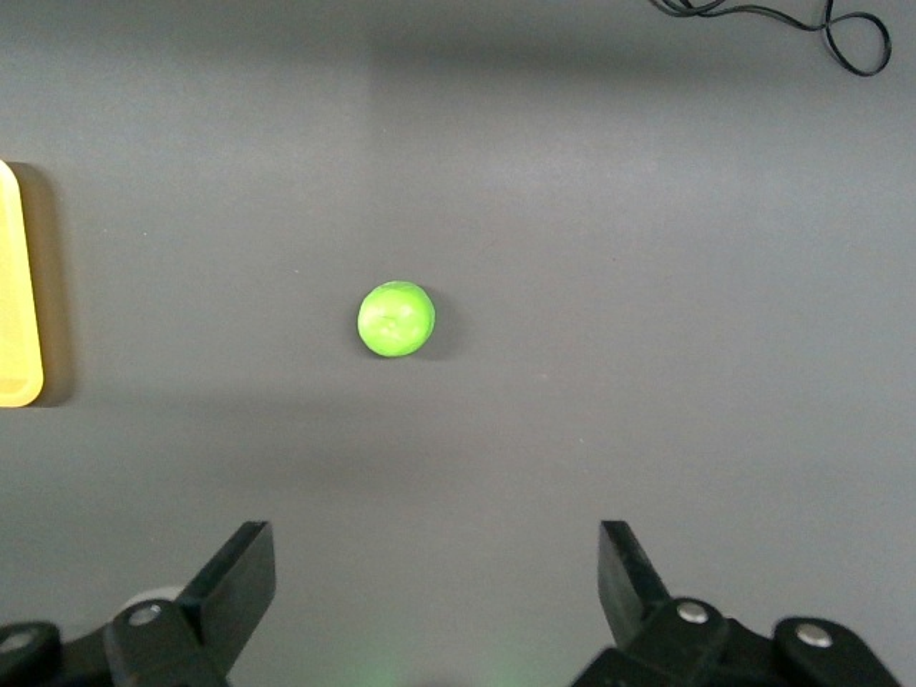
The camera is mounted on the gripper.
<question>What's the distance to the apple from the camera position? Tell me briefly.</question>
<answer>Estimated at 0.530 m.</answer>
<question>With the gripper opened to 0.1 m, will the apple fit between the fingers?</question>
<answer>Yes.</answer>
